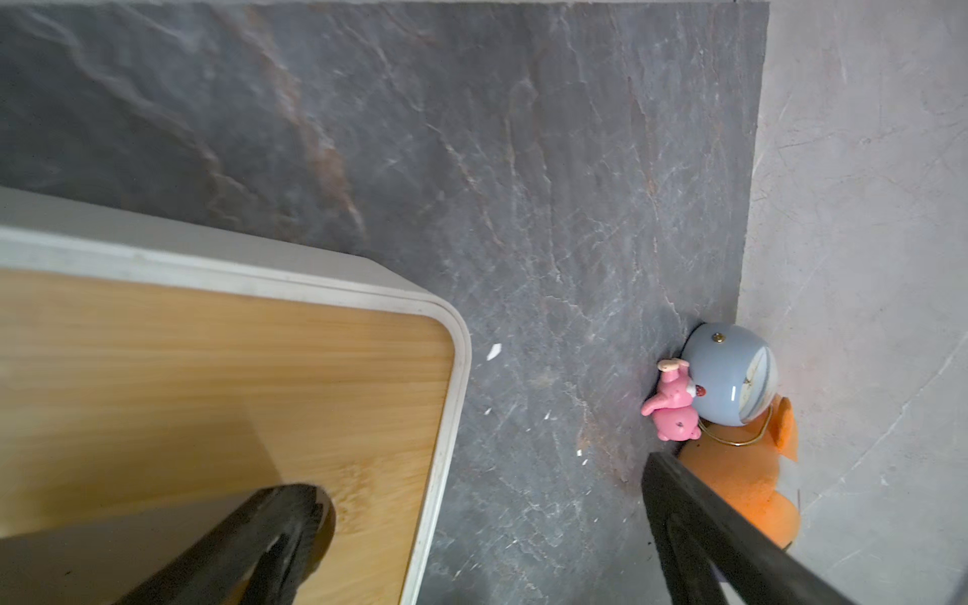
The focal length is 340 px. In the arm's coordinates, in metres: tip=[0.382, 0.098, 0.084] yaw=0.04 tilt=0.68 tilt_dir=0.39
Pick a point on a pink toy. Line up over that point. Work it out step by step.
Pink toy: at (670, 408)
Where the gripper would land: (386, 377)
Gap right in the image ≈ 0.238 m
Gap up in the image ≈ -0.095 m
Image right, in the arm's axes = (cos(yaw), sin(yaw)) = (cos(0.04), sin(0.04)) = (0.999, 0.040)
Image up, in the arm's axes = (-sin(yaw), cos(yaw)) = (-0.040, 0.999)
Move = gap right · image right + gap up · image up = 0.238 · (0.999, 0.040) + (-0.095) · (-0.040, 0.999) = (0.242, -0.085) m
New position = tip + move = (0.382, 0.098) + (0.242, -0.085) = (0.624, 0.013) m
Distance to move = √(0.242² + (-0.085)²) = 0.256 m
Lined up to begin with (within 0.02 m)? 0.256 ≥ 0.02, so no
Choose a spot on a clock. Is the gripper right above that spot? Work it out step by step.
Clock: at (731, 358)
Where the gripper would land: (386, 377)
Gap right in the image ≈ 0.286 m
Gap up in the image ≈ -0.054 m (measured parallel to the ground, though from here the point appears above the landing spot)
Image right, in the arm's axes = (cos(yaw), sin(yaw)) = (cos(0.04), sin(0.04)) = (0.999, 0.040)
Image up, in the arm's axes = (-sin(yaw), cos(yaw)) = (-0.040, 0.999)
Move = gap right · image right + gap up · image up = 0.286 · (0.999, 0.040) + (-0.054) · (-0.040, 0.999) = (0.288, -0.043) m
New position = tip + move = (0.382, 0.098) + (0.288, -0.043) = (0.670, 0.055) m
Distance to move = √(0.288² + (-0.043)²) = 0.291 m
Lined up (within 0.02 m)? 0.291 ≥ 0.02, so no
